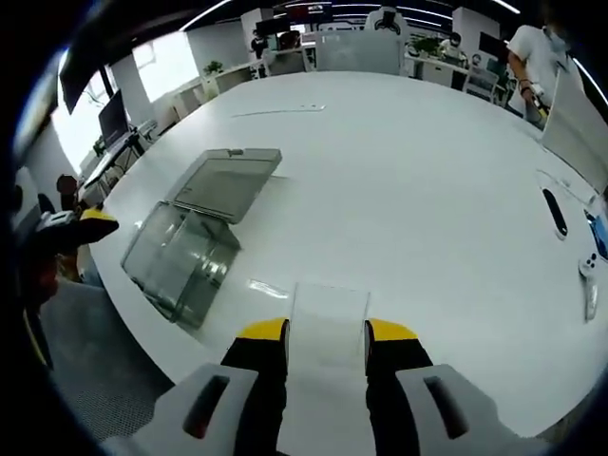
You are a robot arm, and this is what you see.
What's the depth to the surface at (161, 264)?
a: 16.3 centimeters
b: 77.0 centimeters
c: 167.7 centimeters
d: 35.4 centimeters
a
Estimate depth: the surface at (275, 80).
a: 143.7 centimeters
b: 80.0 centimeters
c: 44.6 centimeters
b
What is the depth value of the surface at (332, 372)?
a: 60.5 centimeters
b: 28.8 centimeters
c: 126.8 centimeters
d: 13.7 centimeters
d
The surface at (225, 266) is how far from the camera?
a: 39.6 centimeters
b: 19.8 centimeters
b
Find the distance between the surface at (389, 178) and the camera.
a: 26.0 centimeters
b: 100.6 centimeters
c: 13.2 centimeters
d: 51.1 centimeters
a
